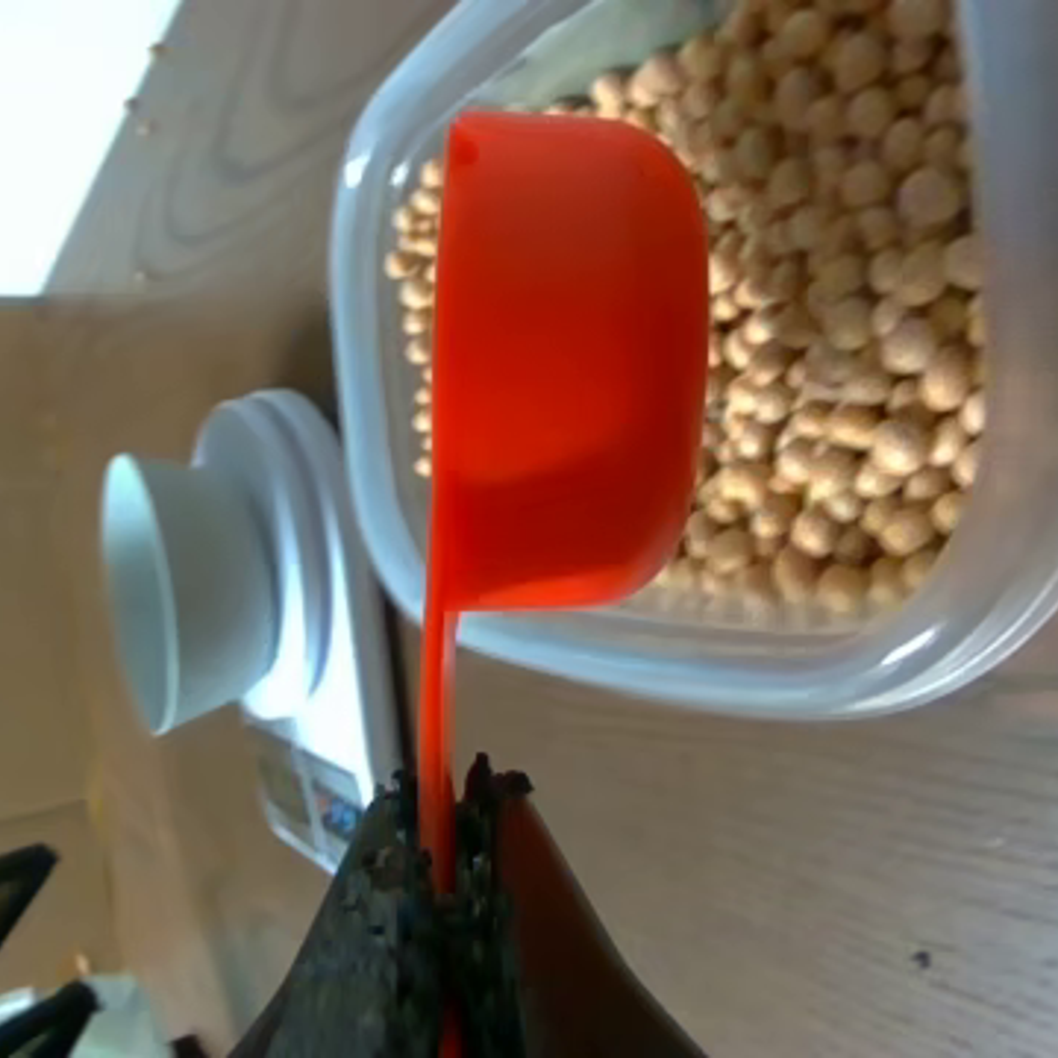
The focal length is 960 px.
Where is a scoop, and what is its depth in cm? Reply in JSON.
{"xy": [571, 221], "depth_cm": 9.7}
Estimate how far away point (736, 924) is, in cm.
23.6
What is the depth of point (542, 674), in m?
0.298
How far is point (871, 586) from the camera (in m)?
0.132
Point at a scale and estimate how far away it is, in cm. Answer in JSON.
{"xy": [318, 674], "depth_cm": 39.0}
